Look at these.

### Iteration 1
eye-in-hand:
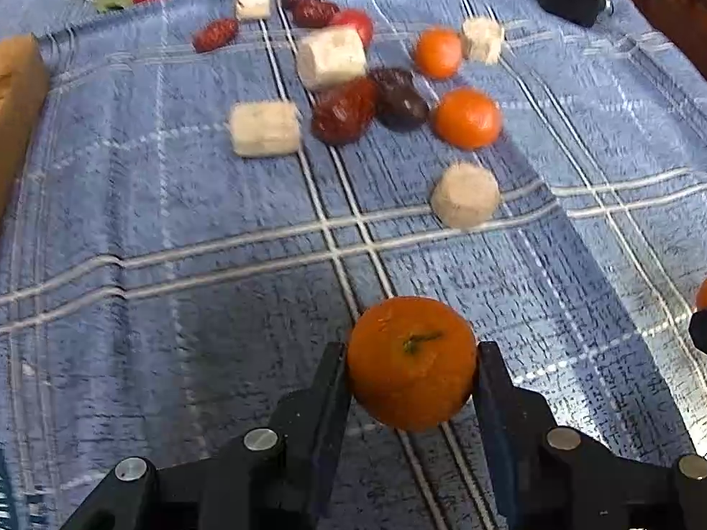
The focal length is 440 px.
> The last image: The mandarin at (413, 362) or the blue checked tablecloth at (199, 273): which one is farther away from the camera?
the blue checked tablecloth

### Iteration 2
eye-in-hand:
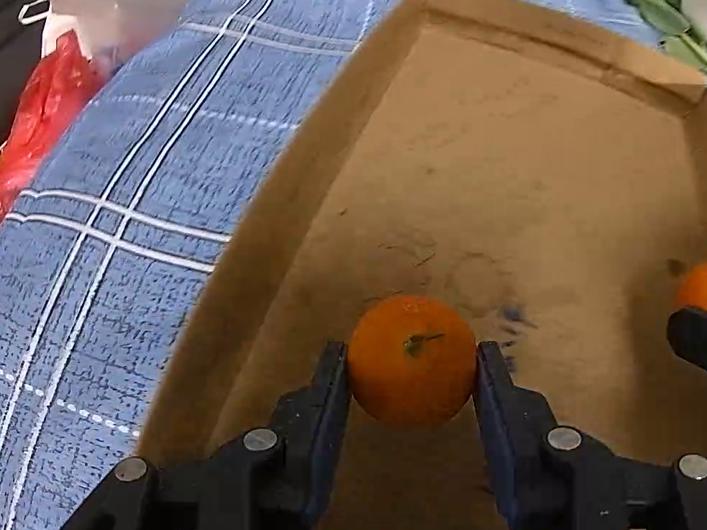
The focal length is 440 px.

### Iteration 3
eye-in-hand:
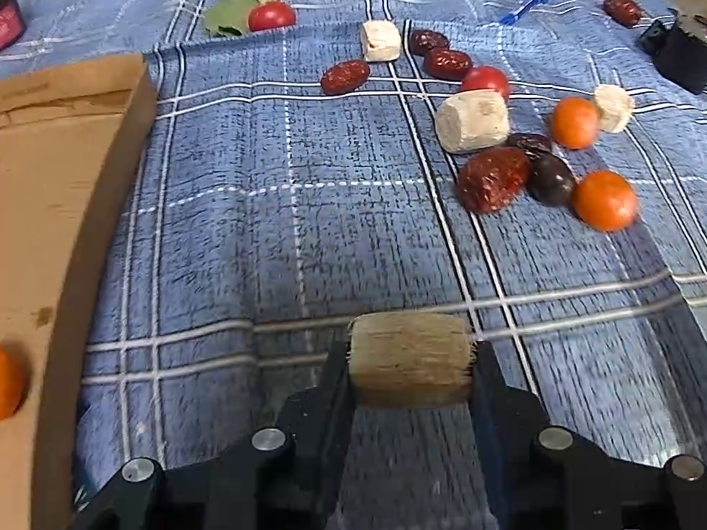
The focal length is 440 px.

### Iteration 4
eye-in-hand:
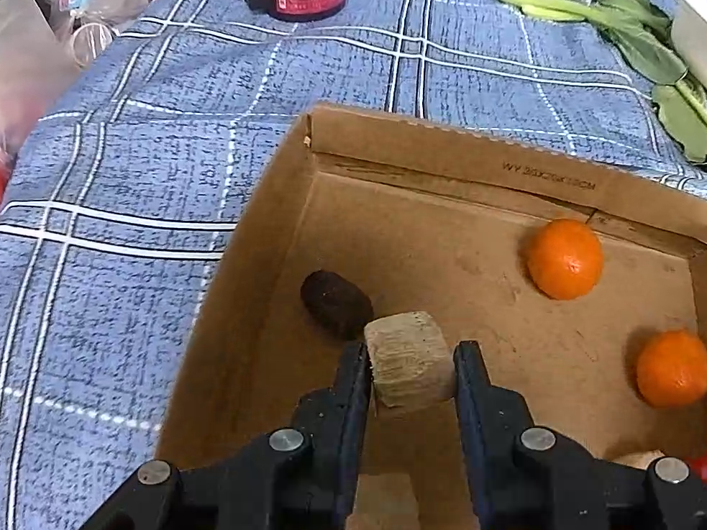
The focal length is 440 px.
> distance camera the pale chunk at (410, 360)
about 10.9 centimetres
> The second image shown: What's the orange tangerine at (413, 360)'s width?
about 3.2 centimetres
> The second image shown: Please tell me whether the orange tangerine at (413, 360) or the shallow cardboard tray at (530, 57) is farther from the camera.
the shallow cardboard tray
